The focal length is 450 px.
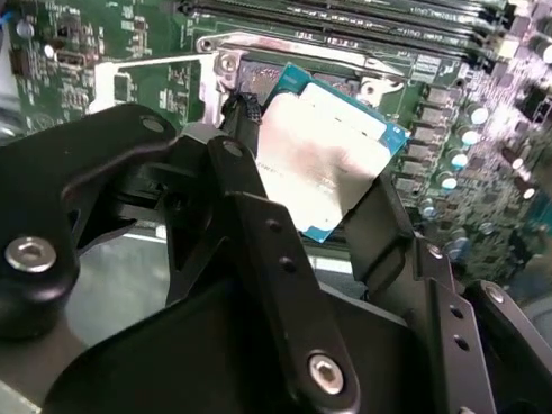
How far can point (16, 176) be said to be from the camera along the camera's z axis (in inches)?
2.92

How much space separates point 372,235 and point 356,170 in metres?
0.023

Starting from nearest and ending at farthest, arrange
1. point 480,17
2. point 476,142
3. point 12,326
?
point 12,326 → point 480,17 → point 476,142

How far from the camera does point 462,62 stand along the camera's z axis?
212 mm

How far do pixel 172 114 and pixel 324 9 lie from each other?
9.4 centimetres

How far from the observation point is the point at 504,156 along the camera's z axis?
239 mm

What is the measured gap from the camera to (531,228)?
10.43 inches

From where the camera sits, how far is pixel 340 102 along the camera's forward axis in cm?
14.2

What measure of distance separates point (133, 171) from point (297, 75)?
6.4 cm

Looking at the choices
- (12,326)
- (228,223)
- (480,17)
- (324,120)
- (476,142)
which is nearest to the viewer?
(12,326)

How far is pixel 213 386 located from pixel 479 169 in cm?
22.4

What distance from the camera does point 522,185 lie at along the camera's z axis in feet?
0.803

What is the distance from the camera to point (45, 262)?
64 millimetres

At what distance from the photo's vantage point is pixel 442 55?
0.689 feet

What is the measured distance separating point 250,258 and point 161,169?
0.123ft

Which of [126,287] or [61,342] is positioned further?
[126,287]

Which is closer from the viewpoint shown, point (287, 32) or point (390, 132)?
point (390, 132)

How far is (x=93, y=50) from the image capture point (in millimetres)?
217

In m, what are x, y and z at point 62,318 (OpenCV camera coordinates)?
(-0.033, 0.017, 0.069)

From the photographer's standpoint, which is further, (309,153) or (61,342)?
(309,153)

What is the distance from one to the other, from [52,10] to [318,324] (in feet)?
0.684

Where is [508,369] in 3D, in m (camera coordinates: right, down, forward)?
(0.054, 0.037, 0.103)

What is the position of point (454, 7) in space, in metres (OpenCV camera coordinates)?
(0.081, -0.090, 0.196)
